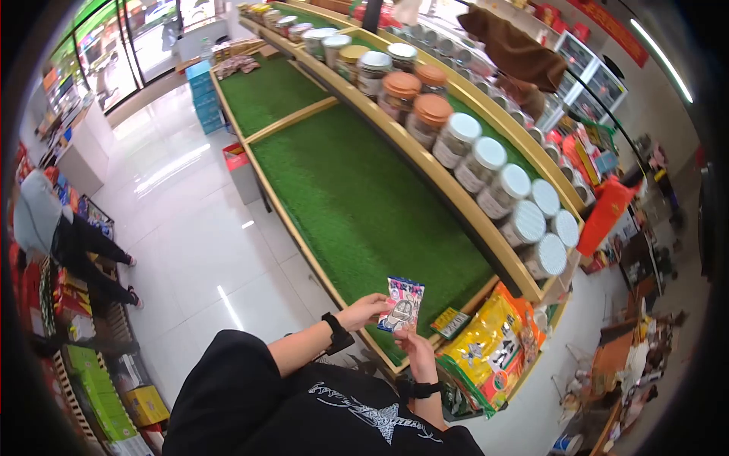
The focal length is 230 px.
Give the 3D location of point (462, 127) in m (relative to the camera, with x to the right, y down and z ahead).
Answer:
(0.208, -0.197, 0.422)

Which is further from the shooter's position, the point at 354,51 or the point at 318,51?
the point at 318,51

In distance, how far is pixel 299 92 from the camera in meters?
1.262

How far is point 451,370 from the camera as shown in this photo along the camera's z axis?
593mm

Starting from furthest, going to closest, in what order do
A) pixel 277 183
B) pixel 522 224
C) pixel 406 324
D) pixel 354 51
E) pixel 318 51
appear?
pixel 277 183 > pixel 318 51 > pixel 354 51 > pixel 406 324 > pixel 522 224

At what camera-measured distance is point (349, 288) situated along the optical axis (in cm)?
79.6

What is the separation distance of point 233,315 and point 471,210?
1.319 metres

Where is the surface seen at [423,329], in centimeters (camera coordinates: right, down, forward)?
(23.3, 40.1, 79.5)

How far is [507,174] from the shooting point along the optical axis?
1.253ft

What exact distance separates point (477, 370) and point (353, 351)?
0.805 meters

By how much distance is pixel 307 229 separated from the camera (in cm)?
89.0

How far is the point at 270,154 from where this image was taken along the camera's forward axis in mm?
1018

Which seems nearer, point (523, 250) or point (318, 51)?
point (523, 250)

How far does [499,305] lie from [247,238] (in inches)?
58.87

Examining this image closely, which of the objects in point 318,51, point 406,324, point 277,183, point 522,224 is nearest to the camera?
point 522,224

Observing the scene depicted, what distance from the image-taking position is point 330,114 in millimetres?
1051

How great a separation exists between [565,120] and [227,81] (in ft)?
14.731

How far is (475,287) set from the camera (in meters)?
0.829

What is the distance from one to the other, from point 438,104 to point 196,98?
2064 millimetres

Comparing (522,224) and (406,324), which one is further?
(406,324)

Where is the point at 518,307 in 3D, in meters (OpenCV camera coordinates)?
(0.602, 0.325, 0.703)

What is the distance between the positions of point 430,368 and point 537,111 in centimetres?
127.2

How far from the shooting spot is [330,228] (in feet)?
2.949
